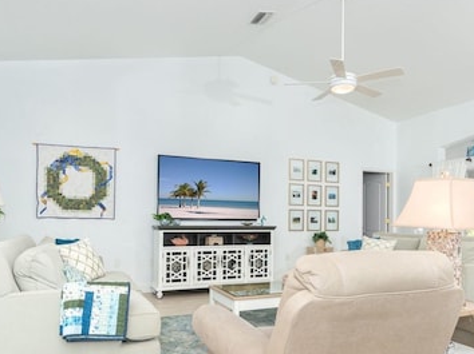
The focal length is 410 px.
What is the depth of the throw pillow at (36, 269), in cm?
245.9
